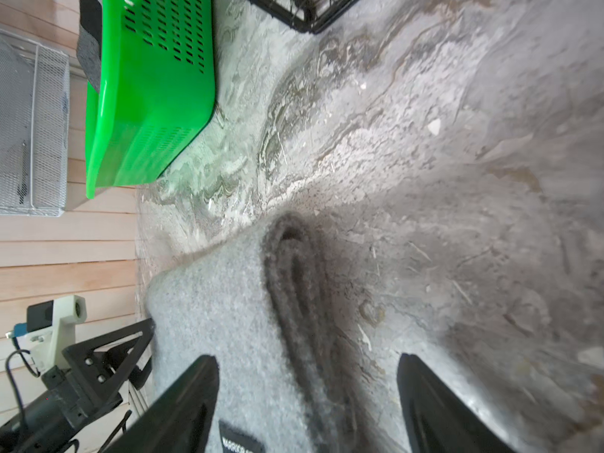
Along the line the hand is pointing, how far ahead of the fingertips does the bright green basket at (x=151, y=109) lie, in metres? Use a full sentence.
In the gripper's forward direction, the gap from the tips to the bright green basket at (x=151, y=109) measures 0.191 metres.
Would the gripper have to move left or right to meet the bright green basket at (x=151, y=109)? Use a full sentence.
Horizontally, the bright green basket at (x=151, y=109) is offset from the gripper to the left.
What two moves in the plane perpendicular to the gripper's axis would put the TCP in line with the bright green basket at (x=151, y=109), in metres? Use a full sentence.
The alignment correction needed for the bright green basket at (x=151, y=109) in the end effector's frame is 0.150 metres to the left and 0.072 metres up.
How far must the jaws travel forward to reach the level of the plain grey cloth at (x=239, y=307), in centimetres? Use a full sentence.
Along where the gripper points, the separation between its tips and the plain grey cloth at (x=239, y=307) is 4.5 centimetres.
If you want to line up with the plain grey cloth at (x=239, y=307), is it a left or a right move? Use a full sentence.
For alignment with the plain grey cloth at (x=239, y=307), the direction of travel is left.
